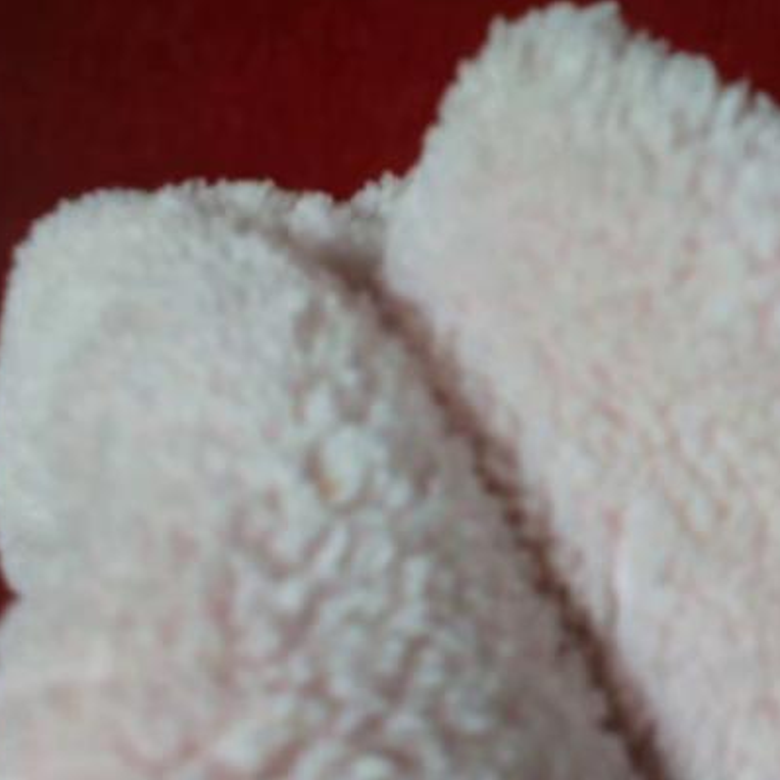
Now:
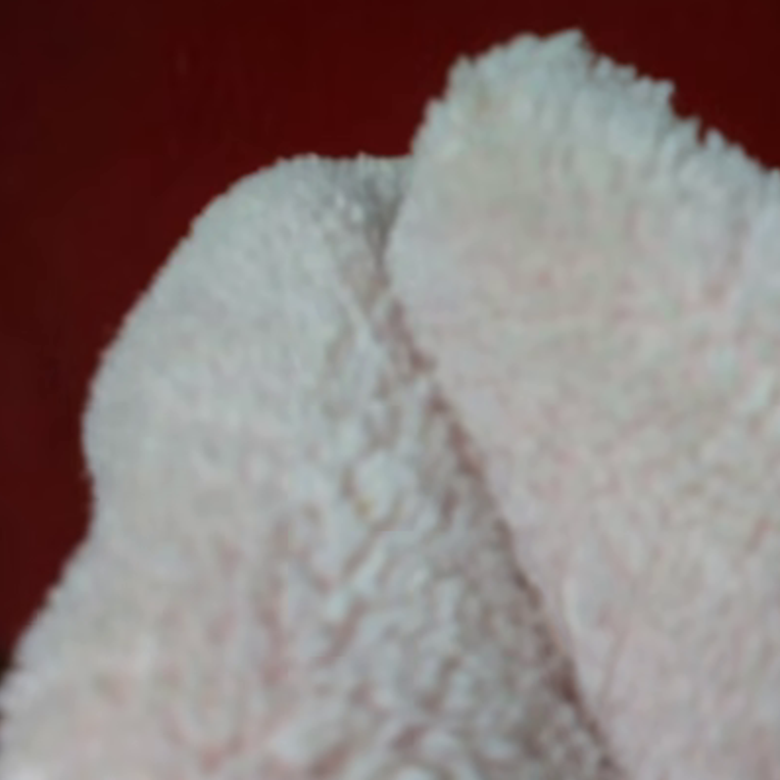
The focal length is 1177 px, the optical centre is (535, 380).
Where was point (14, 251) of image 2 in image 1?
out of view
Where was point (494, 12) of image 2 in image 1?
out of view
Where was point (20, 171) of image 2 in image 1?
out of view
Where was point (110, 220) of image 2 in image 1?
out of view
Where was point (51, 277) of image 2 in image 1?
out of view
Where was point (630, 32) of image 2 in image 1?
out of view
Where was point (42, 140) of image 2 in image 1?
out of view
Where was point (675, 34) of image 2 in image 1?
out of view
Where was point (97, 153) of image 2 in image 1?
out of view
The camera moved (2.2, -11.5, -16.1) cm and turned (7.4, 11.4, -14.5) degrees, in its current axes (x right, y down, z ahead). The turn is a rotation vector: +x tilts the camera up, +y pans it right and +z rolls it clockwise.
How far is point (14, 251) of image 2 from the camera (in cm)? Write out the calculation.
In image 1: out of view, so can't triangulate
Estimated depth ≈ 28.5 cm
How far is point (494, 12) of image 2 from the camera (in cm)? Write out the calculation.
In image 1: out of view, so can't triangulate
Estimated depth ≈ 29.0 cm
